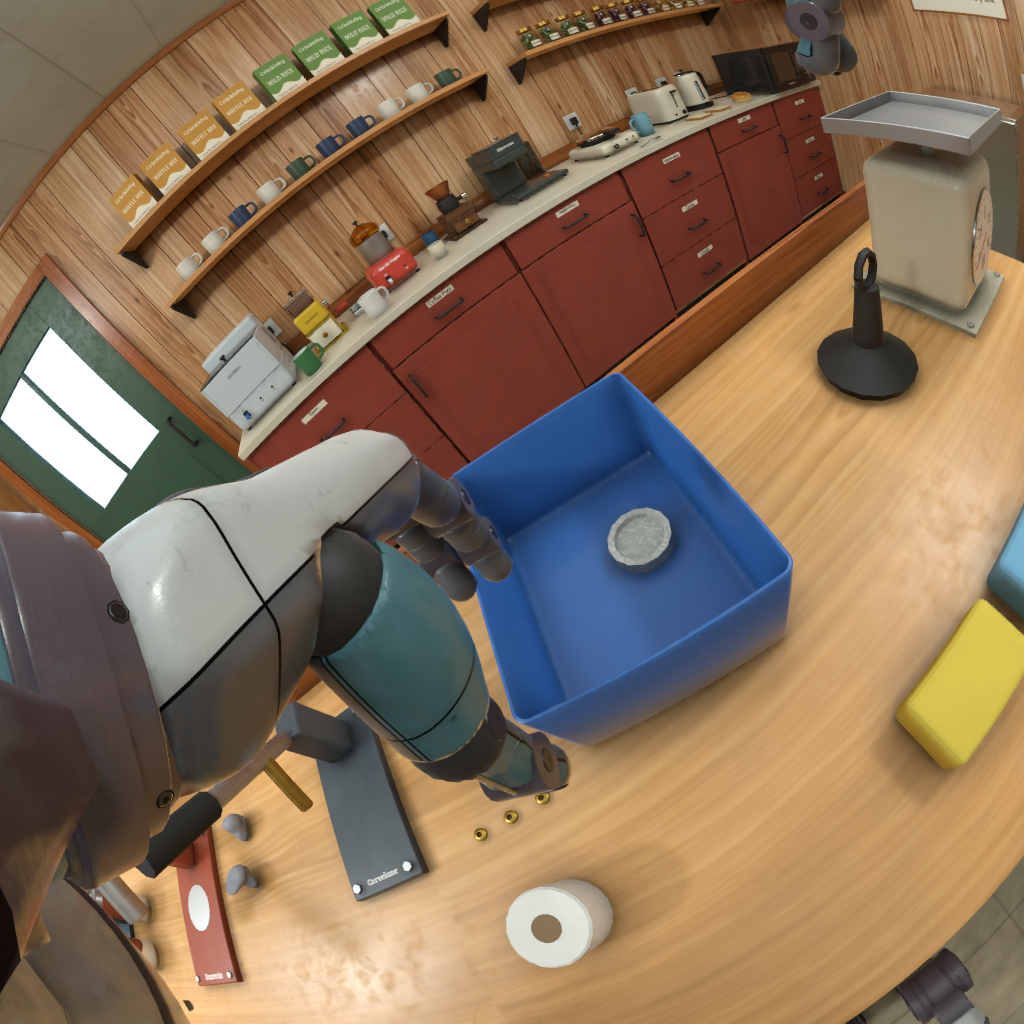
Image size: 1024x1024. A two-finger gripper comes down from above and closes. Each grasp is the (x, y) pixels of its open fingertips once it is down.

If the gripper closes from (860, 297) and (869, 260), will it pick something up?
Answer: Yes

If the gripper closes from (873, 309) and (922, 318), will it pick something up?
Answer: No

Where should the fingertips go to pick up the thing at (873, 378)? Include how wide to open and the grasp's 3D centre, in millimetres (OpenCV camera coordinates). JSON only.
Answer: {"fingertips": [[846, 279], [880, 281]], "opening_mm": 37, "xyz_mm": [348, -229, 316]}

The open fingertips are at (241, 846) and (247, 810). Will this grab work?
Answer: Yes

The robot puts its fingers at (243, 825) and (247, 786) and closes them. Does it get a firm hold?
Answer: No

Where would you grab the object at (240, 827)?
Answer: [[241, 810], [246, 846]]

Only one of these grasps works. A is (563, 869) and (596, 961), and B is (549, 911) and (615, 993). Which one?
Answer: A

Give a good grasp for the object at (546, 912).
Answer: [[538, 875], [591, 964]]

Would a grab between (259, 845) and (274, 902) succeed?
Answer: No

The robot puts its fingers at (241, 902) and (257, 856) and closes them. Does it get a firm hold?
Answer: Yes

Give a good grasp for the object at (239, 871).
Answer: [[245, 853], [257, 909]]

